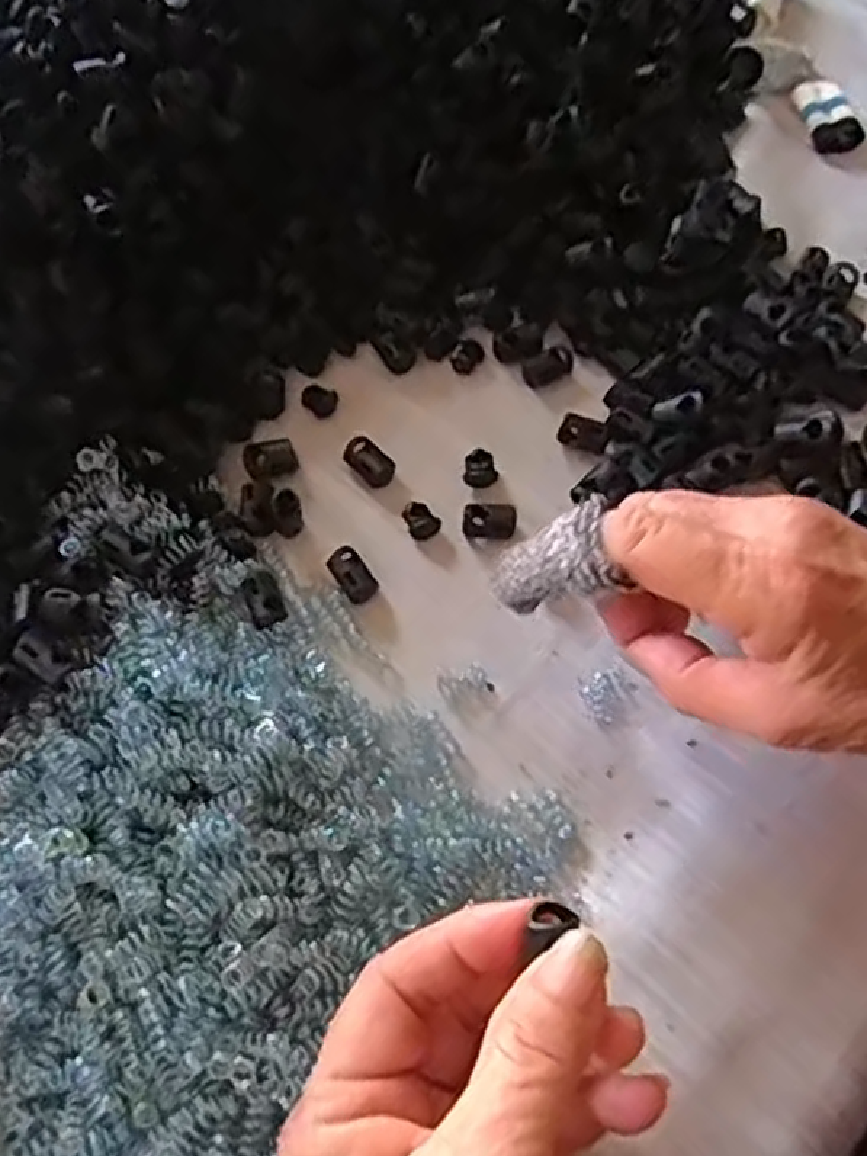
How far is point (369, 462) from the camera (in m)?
0.364
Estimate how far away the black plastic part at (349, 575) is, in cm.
34.3
